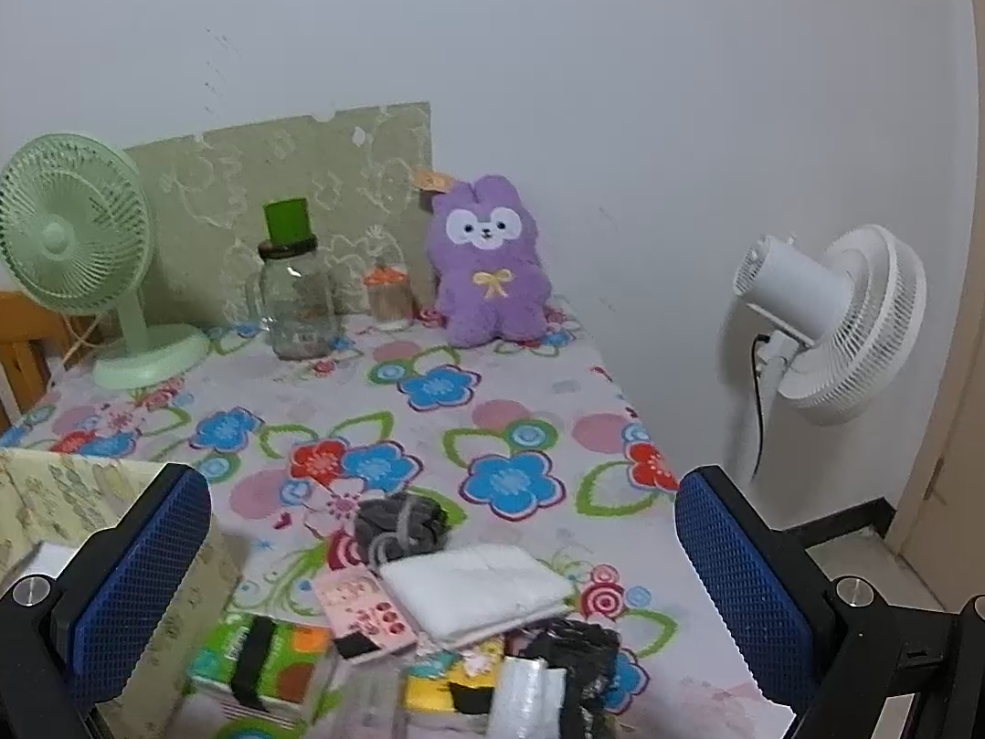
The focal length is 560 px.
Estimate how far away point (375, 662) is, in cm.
25.4
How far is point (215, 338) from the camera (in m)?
0.757
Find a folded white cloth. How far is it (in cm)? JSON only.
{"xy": [480, 585], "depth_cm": 27.7}
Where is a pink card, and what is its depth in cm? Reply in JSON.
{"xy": [369, 611], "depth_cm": 29.2}
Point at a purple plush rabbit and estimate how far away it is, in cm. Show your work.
Pixel: (491, 258)
Edges: (433, 269), (539, 255)
Apparent span = √((539 − 433)² + (269 − 255)²) = 107 px
Real span ≈ 13.0 cm
Distance = focal length × real span ÷ apparent span = 560 × 13.0 ÷ 107 = 68.0 cm
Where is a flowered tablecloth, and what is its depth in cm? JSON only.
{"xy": [517, 414], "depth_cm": 51.3}
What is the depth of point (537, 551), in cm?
34.9
